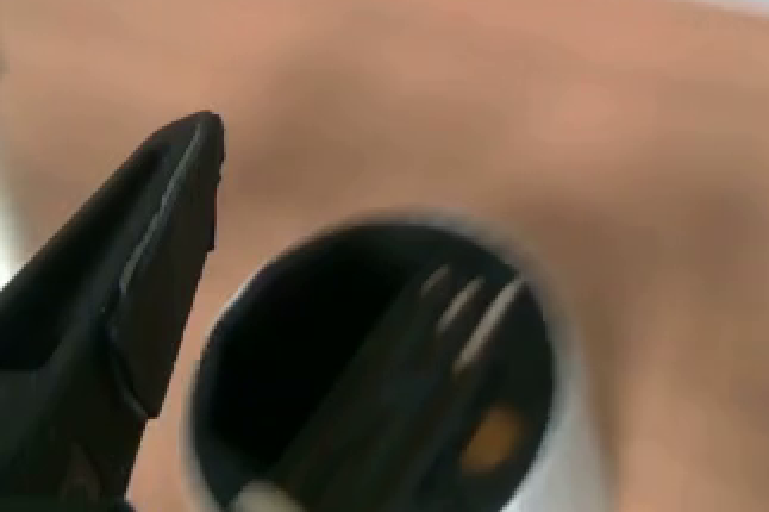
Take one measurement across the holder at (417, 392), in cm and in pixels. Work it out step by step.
True size ≈ 14.7 cm
Edge pixels: (194, 392), (586, 392)
Apparent size = 586 - 194 = 392 px
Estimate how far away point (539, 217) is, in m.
0.584
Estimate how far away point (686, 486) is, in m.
0.427
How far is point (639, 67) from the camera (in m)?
0.662
